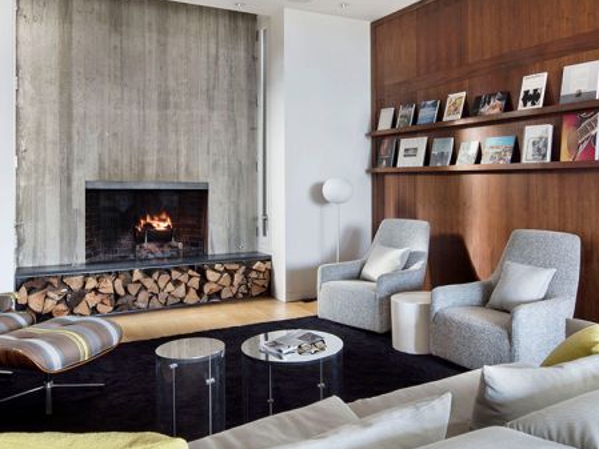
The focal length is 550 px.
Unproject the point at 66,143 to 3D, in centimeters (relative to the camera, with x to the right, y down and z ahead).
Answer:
(-224, -80, 548)

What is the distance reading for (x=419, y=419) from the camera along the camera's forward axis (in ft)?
4.10

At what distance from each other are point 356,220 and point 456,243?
134cm

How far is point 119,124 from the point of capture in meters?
5.68

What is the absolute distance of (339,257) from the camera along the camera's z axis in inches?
238

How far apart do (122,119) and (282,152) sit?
1650 mm

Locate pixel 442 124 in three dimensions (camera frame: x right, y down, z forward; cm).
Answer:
(131, -92, 494)

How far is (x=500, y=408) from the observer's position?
4.56ft

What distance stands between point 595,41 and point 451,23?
1550mm

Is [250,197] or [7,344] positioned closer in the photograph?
[7,344]

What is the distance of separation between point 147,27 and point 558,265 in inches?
180

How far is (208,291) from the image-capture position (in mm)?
5731

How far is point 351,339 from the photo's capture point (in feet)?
14.2

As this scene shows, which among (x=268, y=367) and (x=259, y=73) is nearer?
(x=268, y=367)

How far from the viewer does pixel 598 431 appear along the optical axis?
1154 mm

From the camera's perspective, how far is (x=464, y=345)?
3519 mm

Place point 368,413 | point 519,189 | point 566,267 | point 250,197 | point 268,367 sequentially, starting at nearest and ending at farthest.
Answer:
point 368,413
point 268,367
point 566,267
point 519,189
point 250,197

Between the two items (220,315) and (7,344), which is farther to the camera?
(220,315)

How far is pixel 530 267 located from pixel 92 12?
4.70 metres

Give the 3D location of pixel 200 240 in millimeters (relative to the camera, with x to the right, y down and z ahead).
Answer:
(-1064, 163, 6167)

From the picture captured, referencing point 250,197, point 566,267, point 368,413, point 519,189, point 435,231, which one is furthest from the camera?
point 250,197

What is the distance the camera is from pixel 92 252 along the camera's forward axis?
5694 mm

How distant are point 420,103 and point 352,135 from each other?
923 millimetres
